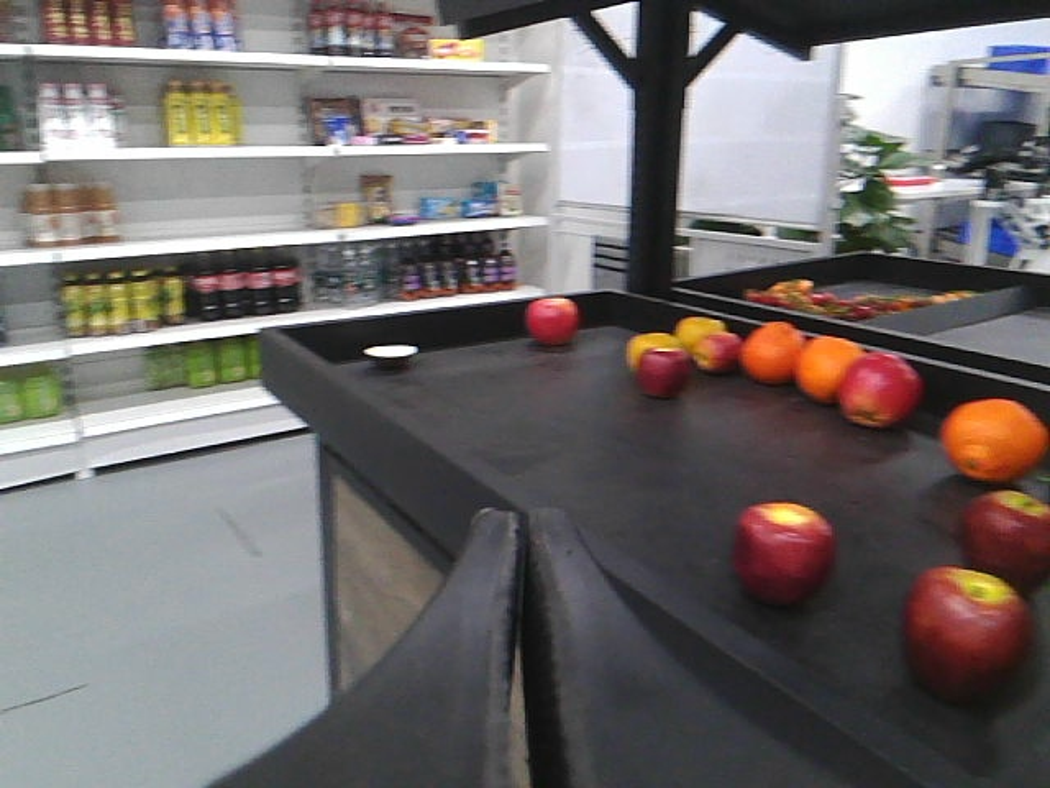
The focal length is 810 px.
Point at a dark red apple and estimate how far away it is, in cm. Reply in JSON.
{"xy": [880, 393], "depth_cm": 102.0}
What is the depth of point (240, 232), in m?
3.110
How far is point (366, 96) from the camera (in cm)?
322.3
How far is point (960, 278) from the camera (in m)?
1.891
